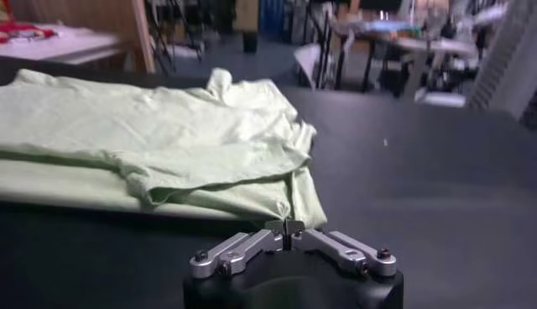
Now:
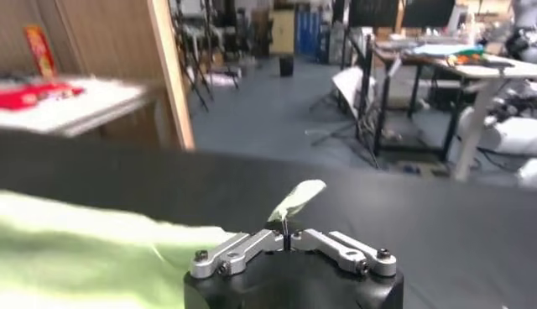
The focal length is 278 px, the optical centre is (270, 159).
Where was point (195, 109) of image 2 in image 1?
hidden
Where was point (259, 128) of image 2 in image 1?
hidden
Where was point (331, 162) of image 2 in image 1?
hidden
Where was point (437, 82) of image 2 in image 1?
[387, 65]
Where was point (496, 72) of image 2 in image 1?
[424, 44]
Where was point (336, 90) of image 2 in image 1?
[297, 65]
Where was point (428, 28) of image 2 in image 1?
[381, 11]
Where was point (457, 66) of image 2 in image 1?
[397, 40]
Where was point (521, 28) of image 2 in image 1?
[453, 17]
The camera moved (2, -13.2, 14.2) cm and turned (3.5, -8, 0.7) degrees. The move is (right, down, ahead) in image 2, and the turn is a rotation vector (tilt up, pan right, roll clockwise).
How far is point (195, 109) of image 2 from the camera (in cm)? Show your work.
Same point in image 1: hidden, so can't triangulate
Depth ~ 336.6 cm
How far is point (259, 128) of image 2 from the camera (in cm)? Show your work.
Same point in image 1: hidden, so can't triangulate
Depth ~ 278.0 cm
